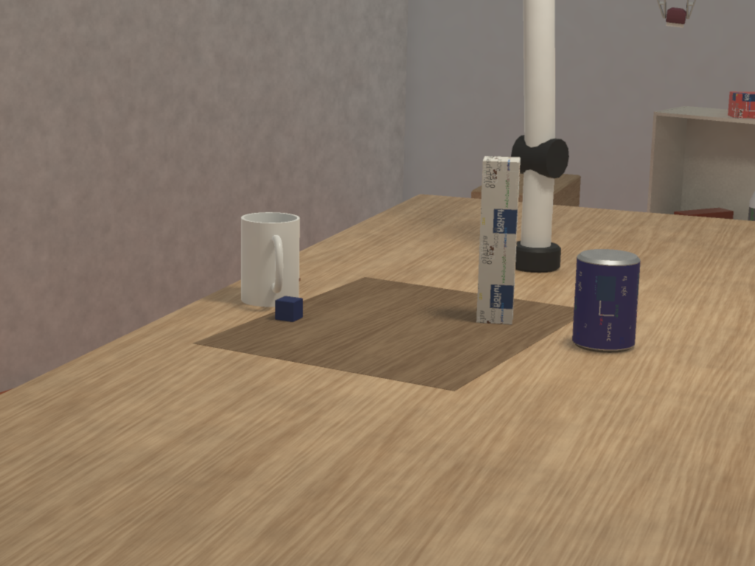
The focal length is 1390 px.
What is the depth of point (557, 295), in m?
1.896
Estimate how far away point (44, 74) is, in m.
4.198
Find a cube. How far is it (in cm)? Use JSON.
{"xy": [288, 309], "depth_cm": 172.6}
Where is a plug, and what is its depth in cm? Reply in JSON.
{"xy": [675, 17], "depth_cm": 223.8}
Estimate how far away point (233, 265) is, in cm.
504.9
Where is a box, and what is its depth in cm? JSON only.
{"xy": [498, 239], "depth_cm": 171.7}
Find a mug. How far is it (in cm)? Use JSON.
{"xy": [269, 257], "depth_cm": 178.8}
